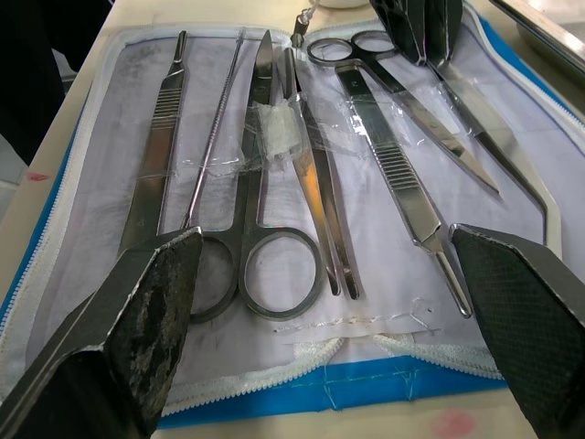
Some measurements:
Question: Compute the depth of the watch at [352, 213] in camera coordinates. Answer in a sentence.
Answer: This photo doesn't show any watch.

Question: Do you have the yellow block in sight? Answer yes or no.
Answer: no

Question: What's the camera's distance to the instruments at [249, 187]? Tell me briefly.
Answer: Estimated at 4.4 inches.

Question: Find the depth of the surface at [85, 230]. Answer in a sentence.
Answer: It's roughly 4.0 inches from the lens.

